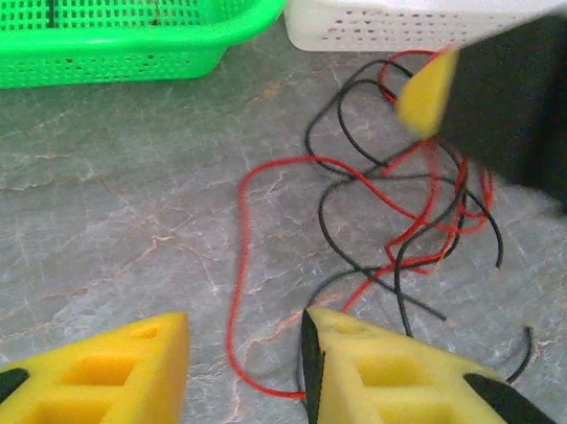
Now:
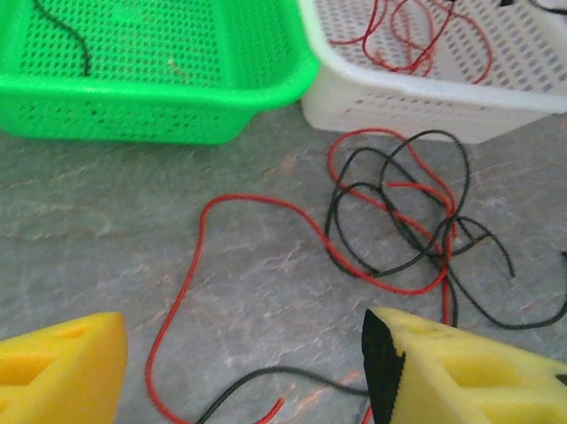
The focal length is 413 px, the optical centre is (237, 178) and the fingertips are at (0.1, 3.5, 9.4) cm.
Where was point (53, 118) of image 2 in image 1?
[27, 70]
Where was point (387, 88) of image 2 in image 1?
[365, 7]
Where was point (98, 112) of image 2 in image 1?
[70, 61]
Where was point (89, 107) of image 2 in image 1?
[60, 58]
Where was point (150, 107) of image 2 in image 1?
[122, 53]
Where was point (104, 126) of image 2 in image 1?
[77, 73]
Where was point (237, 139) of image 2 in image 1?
[217, 69]
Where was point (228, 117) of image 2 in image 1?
[200, 55]
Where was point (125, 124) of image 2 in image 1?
[99, 69]
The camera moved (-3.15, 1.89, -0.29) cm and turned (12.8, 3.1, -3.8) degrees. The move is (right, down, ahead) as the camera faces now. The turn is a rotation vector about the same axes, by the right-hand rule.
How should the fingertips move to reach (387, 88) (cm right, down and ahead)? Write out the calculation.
Match in image 1: (365, 7)
Lens distortion: small
Corrected for the turn = (365, 7) rotated by (-12.8, -3.1, 3.8) degrees = (341, 116)
Shift in x = 341 − 387 = -46 px
Pixels from centre = 341 − 237 = 104 px
Depth = (focal length × move right − pixels from centre × move ahead) ÷ shift = (413 × (-3.15) − 104 × (-0.29)) ÷ (-46) = (-1300.95 − (-30.16)) ÷ (-46) = -1270.79 ÷ (-46) = 27.6 cm
Right of the camera = (x − centre x) × depth ÷ focal length = (387 − 237) × 27.6 ÷ 413 = 10.0 cm
Down from the camera = (y − centre y) × depth ÷ focal length = (88 − 178) × 27.6 ÷ 413 = -6.0 cm
From the fingertips = (right, down, depth) − fingertips = (10.0, -6.0, 27.6) − (0.1, 3.5, 9.4) = (9.9, -9.5, 18.2) cm
Between the fingers? no
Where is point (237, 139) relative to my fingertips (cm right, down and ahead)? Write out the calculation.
Match in image 1: (217, 69)
Lens distortion: small
Corrected for the turn = (217, 69) rotated by (-12.8, -3.1, 3.8) degrees = (200, 162)
Shift in x = 200 − 237 = -37 px
Pixels from centre = 200 − 237 = -37 px
Depth = (focal length × move right − pixels from centre × move ahead) ÷ shift = (413 × (-3.15) − (-37) × (-0.29)) ÷ (-37) = (-1300.95 − 10.73) ÷ (-37) = -1311.68 ÷ (-37) = 35.5 cm
Right of the camera = (x − centre x) × depth ÷ focal length = (237 − 237) × 35.5 ÷ 413 = 0.0 cm
Down from the camera = (y − centre y) × depth ÷ focal length = (139 − 178) × 35.5 ÷ 413 = -3.4 cm
From the fingertips = (right, down, depth) − fingertips = (0.0, -3.4, 35.5) − (0.1, 3.5, 9.4) = (-0.1, -6.9, 26.1) cm
Between the fingers? no
